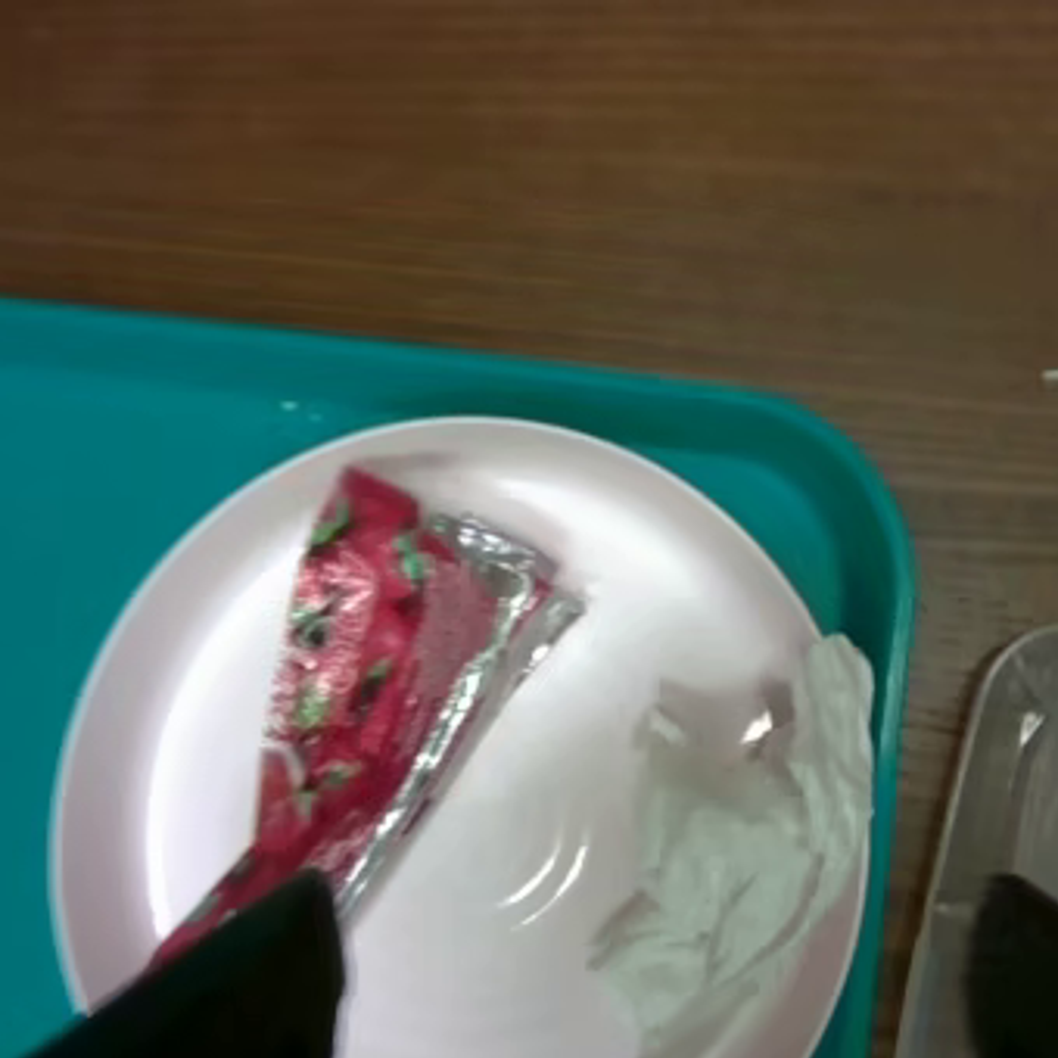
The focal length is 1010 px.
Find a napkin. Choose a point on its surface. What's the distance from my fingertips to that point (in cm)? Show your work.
Where the fingertips would meet: pixel (648, 926), depth ≈ 9.5 cm
Napkin: pixel (760, 807), depth ≈ 22.5 cm
Ahead = object depth − fingertip depth = 22.5 − 9.5 = 13.0 cm
Right of the fingertips ≈ 2.5 cm
Down from the fingertips ≈ 2.1 cm
Distance = √(ahead² + right² + down²) = √(13.0² + 2.5² + 2.1²) = 13.4 cm
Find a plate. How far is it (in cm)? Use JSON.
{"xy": [483, 1028], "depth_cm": 23.1}
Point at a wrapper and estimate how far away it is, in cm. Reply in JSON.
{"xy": [427, 611], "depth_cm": 23.0}
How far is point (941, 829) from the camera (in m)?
0.236
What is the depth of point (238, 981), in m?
0.072
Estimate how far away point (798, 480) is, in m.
0.247
